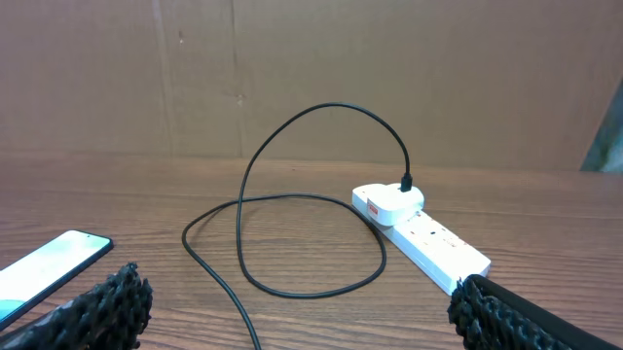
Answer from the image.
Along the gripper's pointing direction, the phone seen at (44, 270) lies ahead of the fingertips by 19.3 centimetres.
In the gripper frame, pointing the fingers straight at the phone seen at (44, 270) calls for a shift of 29.0 centimetres left and 16.7 centimetres down.
